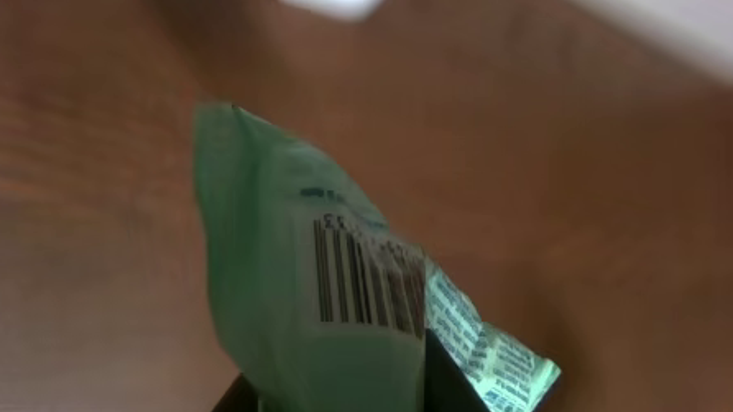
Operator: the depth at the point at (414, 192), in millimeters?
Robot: I'd say 481 mm.
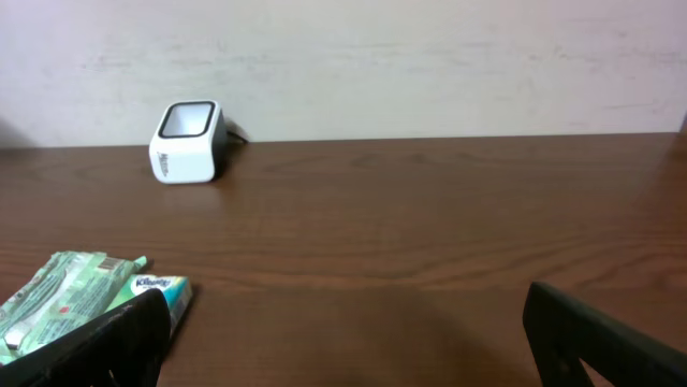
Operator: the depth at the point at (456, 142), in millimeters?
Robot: I'd say 575 mm.
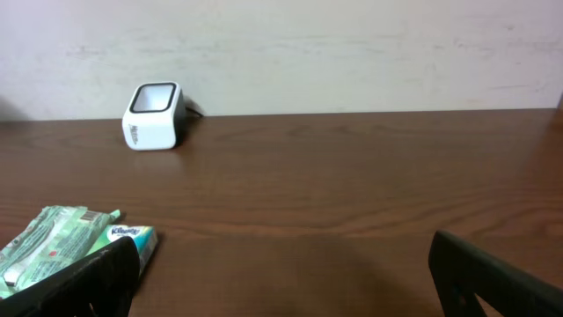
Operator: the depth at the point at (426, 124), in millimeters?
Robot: I'd say 536 mm.
